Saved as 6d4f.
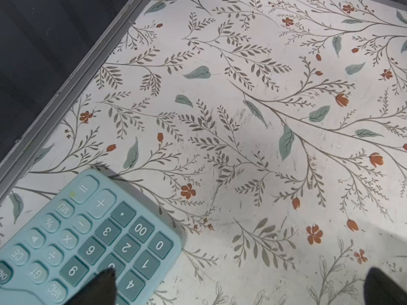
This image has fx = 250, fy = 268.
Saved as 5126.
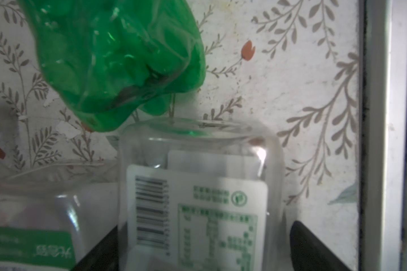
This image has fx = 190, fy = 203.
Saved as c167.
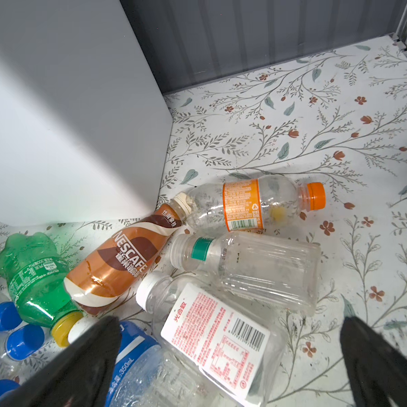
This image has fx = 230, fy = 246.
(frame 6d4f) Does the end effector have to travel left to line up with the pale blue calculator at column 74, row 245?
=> Yes.
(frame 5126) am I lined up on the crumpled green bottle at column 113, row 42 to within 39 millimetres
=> No.
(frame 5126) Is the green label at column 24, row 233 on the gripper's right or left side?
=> Hmm, left.
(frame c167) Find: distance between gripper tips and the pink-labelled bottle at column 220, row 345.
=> Around 128 millimetres, I'd say.
